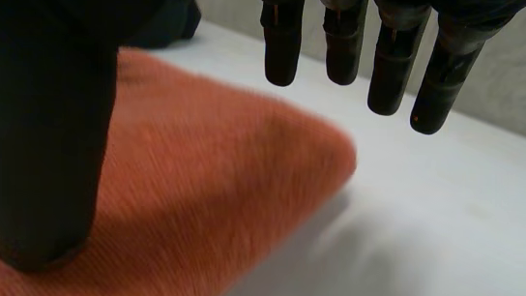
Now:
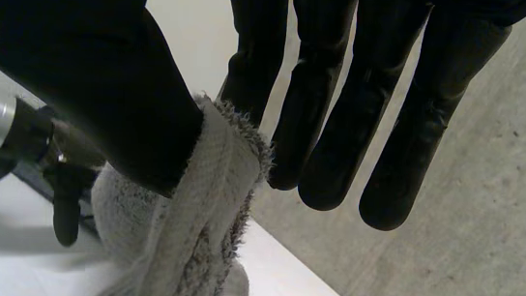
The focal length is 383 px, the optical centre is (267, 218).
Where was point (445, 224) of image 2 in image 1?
out of view
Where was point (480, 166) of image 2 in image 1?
out of view
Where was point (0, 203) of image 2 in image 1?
out of view
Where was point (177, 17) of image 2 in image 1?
out of view
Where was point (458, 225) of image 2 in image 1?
out of view
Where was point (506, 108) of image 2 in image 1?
out of view
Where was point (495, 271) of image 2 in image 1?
out of view
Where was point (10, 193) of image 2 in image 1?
out of view
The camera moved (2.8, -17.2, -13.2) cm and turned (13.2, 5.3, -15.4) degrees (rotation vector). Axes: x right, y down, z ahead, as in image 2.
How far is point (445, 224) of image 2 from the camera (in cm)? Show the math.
Same point in image 1: out of view, so can't triangulate
Depth ≈ 68.4 cm
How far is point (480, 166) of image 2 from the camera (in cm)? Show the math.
Same point in image 1: out of view, so can't triangulate
Depth ≈ 65.1 cm
